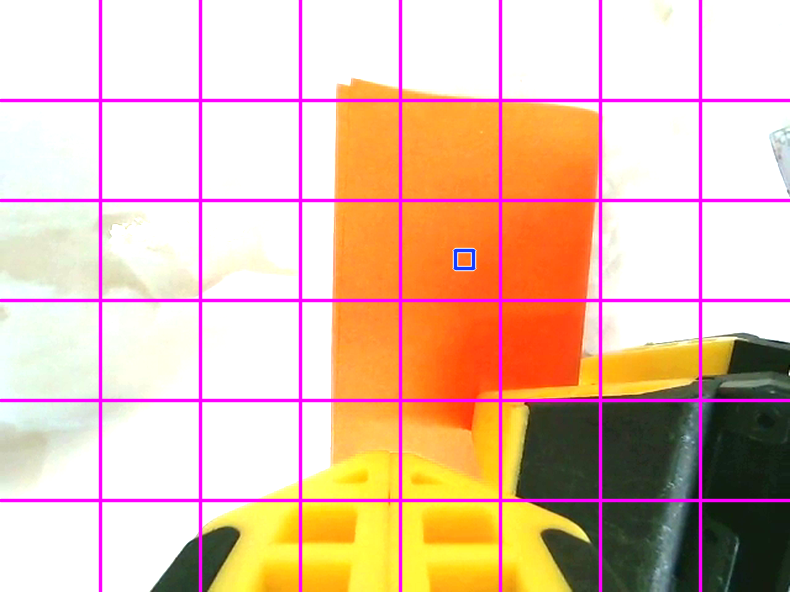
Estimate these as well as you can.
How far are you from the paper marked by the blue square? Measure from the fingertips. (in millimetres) 80
